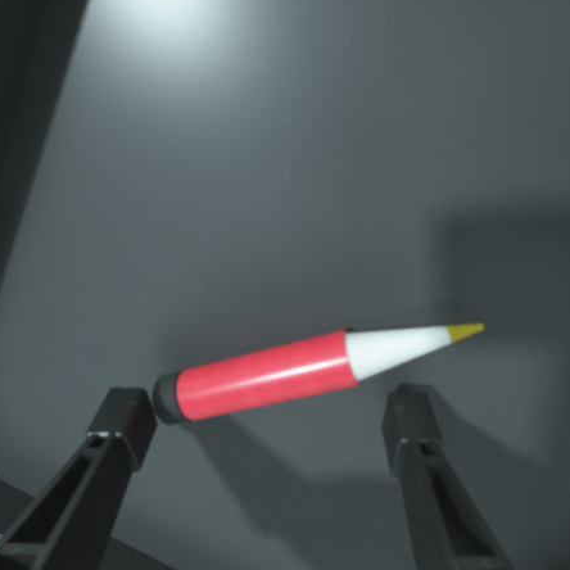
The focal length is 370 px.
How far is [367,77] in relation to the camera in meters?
0.084

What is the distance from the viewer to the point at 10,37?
0.084 m

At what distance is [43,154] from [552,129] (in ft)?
0.401

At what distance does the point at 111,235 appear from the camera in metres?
0.106

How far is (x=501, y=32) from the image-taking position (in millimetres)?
77

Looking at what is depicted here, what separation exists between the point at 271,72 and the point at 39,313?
9.9cm

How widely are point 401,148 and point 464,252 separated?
0.030 meters

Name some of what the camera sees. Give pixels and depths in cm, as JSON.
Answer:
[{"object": "tray", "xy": [290, 211], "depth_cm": 9.6}, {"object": "marker", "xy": [293, 370], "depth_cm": 9.7}]

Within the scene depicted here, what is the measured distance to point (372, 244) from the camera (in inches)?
3.80

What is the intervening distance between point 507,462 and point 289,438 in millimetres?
71

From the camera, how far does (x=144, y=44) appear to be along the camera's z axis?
0.087m

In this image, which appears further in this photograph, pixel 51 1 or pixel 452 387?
pixel 452 387

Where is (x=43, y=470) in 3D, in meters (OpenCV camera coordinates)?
(-0.097, 0.074, 0.148)

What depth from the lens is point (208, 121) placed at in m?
0.091

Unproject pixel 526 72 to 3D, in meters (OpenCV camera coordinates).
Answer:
(0.050, -0.044, 0.079)

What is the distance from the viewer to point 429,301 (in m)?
0.100
